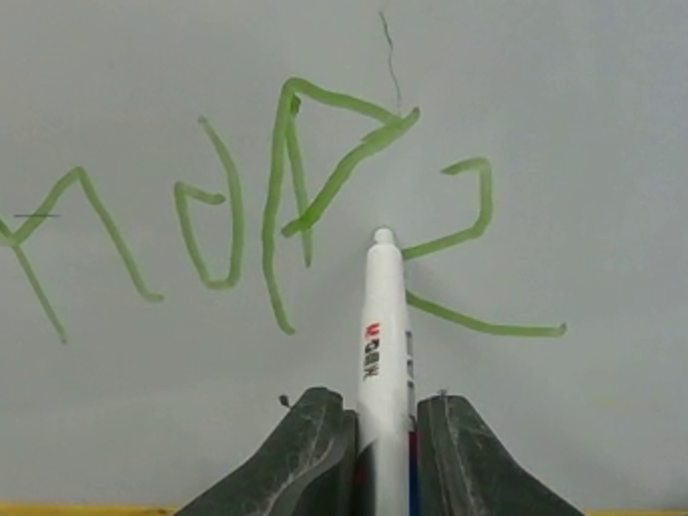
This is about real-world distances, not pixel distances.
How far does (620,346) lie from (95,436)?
14.6cm

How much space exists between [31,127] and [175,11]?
4.4 centimetres

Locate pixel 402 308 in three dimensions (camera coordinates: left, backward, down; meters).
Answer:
(-0.012, -0.171, 0.010)

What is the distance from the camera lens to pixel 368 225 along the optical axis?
197 millimetres

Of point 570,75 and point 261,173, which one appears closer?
point 570,75

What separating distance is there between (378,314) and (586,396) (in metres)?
0.078

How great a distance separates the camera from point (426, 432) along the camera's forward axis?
0.119 metres

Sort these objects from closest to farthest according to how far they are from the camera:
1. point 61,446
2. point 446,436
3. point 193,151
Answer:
point 446,436
point 193,151
point 61,446

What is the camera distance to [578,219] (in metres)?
0.189

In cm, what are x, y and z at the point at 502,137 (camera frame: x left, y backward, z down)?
(-3.3, -18.1, -2.5)

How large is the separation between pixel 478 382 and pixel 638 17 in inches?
3.84

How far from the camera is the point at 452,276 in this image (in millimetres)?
202

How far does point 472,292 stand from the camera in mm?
204

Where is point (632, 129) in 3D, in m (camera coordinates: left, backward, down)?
(-0.059, -0.176, -0.026)

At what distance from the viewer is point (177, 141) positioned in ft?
0.628

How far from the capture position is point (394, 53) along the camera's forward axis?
17.4 cm

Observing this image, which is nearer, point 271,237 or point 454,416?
point 454,416

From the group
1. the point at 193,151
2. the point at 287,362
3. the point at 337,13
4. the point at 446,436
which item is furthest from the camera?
the point at 287,362

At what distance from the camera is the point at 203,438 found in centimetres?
24.3

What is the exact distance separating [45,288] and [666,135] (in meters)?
0.150

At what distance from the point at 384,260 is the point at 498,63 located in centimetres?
4.6

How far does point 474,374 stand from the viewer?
0.218 metres

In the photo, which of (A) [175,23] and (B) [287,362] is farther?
(B) [287,362]
